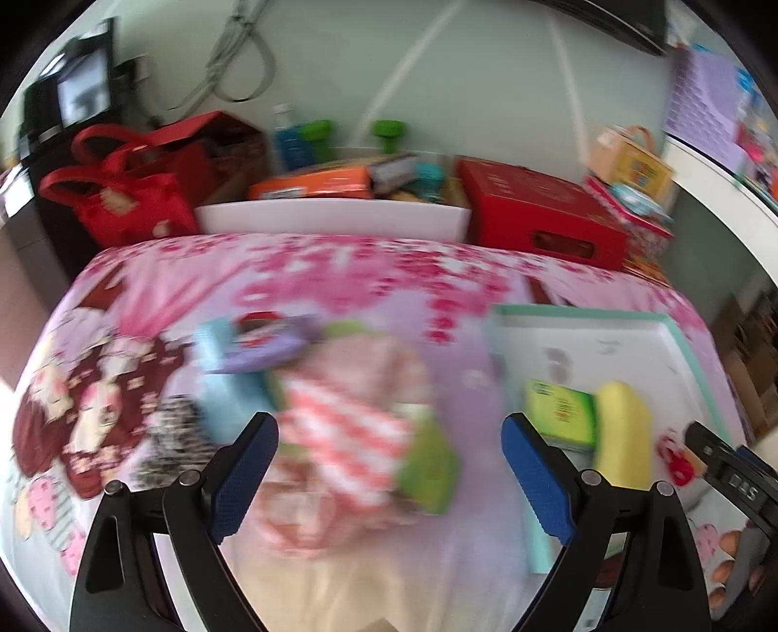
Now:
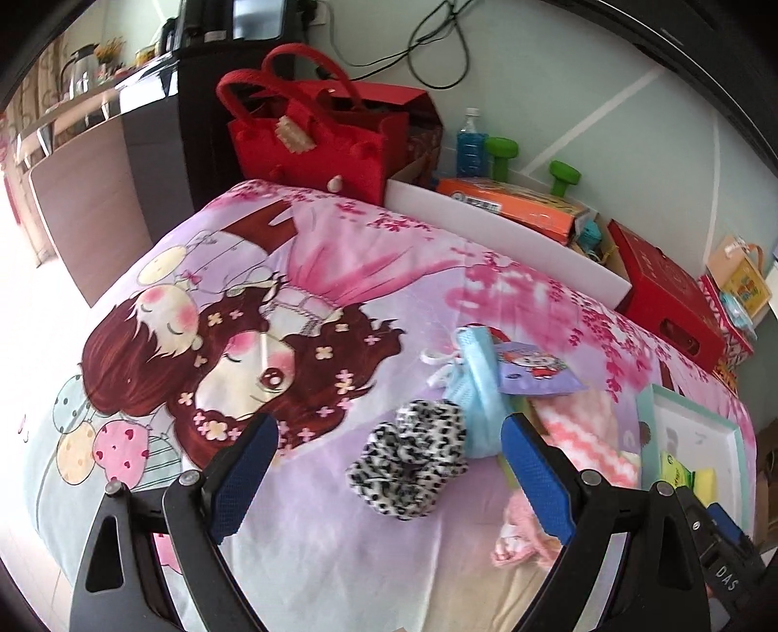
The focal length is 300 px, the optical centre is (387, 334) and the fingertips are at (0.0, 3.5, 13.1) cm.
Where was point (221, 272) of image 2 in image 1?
[77, 342]
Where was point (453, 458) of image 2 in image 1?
[182, 445]
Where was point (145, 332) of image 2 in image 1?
[38, 408]
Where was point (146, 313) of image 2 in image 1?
[37, 393]
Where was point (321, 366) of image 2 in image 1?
[135, 394]
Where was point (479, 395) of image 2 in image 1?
[219, 382]
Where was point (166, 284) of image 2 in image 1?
[45, 366]
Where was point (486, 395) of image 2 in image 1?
[222, 380]
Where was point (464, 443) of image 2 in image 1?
[194, 429]
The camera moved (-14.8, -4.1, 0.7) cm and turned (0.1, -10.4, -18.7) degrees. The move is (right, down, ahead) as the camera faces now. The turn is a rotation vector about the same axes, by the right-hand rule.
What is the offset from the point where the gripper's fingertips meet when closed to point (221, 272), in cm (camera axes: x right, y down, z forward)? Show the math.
In image 1: (77, 342)
Lens distortion: too large to triangulate
Depth by eye ≈ 26.5 cm
Right of the camera ≈ -16.7 cm
Down from the camera ≈ -6.3 cm
From the fingertips = (right, down, depth) - fingertips = (-16.7, -6.3, 26.5) - (0.0, 3.5, 13.1) = (-16.7, -9.8, 13.4) cm
Would the fingertips close on that exact spot? no
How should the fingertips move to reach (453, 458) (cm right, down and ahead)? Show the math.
In image 1: (182, 445)
Lens distortion: too large to triangulate
Depth by eye ≈ 16.1 cm
Right of the camera ≈ 3.8 cm
Down from the camera ≈ 7.2 cm
From the fingertips = (right, down, depth) - fingertips = (3.8, 7.2, 16.1) - (0.0, 3.5, 13.1) = (3.8, 3.7, 3.0) cm
Would the fingertips close on that exact spot? no
